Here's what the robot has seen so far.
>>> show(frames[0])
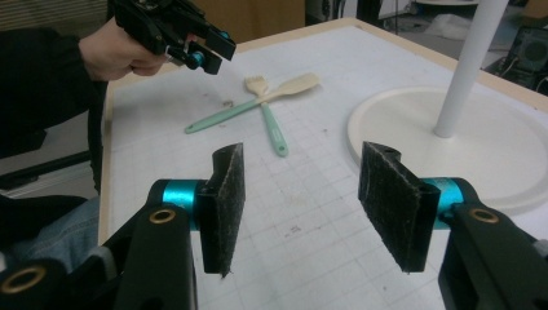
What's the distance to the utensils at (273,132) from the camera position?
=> Around 34.5 centimetres.
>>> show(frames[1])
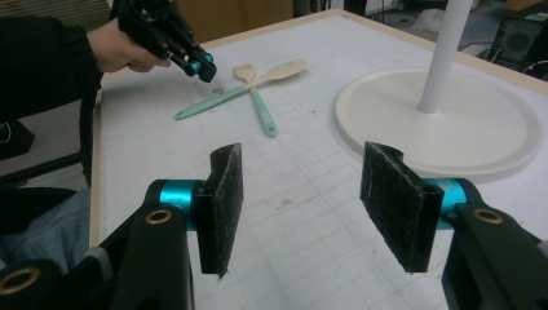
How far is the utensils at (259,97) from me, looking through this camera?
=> Around 38.7 centimetres.
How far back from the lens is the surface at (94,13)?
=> Around 213.7 centimetres.
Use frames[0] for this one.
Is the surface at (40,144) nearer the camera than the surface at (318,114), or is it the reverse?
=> The surface at (318,114).
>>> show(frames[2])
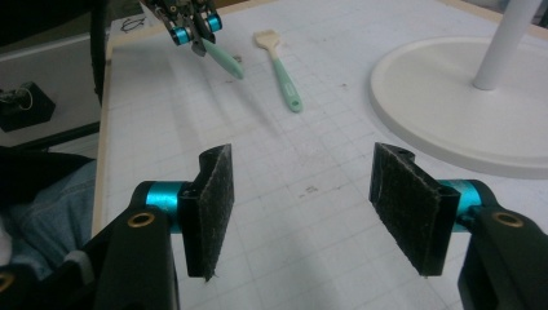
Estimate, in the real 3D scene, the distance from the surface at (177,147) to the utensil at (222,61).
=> Around 9.3 centimetres.
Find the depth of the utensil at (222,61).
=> Around 25.0 centimetres.
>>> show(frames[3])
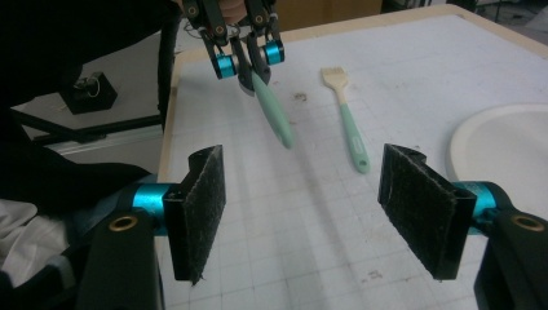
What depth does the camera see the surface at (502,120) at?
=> Around 28.3 centimetres.
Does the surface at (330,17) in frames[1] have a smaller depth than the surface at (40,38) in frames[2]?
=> Yes.
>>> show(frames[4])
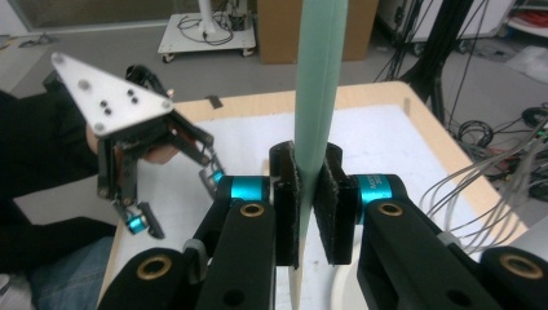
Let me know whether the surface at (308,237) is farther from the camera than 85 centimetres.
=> No.
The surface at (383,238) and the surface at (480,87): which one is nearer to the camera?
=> The surface at (383,238).
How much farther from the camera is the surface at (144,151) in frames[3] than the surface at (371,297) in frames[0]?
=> 114.7 centimetres.
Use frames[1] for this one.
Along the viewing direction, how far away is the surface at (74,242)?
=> Around 33.3 centimetres.
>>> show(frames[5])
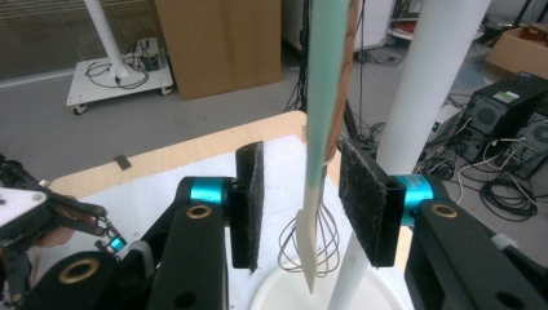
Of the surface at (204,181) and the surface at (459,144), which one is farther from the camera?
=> The surface at (459,144).
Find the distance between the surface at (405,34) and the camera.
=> Around 243.3 centimetres.
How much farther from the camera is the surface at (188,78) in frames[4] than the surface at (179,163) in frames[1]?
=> 150.5 centimetres.
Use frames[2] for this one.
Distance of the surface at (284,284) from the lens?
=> Around 17.2 centimetres.
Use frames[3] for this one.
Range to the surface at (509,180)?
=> Around 23.1 centimetres.
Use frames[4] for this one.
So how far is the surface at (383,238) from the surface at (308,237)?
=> Around 33.4 centimetres.
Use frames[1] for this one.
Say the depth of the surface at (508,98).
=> Around 31.3 centimetres.
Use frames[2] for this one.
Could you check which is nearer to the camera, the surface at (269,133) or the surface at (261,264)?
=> The surface at (261,264).
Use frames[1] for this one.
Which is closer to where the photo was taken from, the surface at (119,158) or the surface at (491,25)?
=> The surface at (119,158).
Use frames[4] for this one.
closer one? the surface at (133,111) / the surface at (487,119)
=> The surface at (133,111).
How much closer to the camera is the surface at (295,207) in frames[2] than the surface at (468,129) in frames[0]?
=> 9.8 centimetres.
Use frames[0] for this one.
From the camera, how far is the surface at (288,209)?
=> Around 26.6 centimetres.
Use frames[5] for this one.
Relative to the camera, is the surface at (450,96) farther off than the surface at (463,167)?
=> Yes.
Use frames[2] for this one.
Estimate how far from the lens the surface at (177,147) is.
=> Around 27.1 centimetres.
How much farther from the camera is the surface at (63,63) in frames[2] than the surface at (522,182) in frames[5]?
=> 59.3 centimetres.
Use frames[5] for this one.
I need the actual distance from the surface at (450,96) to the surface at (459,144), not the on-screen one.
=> Around 61.1 centimetres.
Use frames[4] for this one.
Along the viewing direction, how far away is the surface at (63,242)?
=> Around 43.7 centimetres.
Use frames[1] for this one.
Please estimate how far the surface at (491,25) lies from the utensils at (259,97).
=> Around 253.7 centimetres.
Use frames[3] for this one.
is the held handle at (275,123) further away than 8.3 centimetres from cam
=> Yes.
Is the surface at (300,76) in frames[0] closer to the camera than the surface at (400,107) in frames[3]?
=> No.
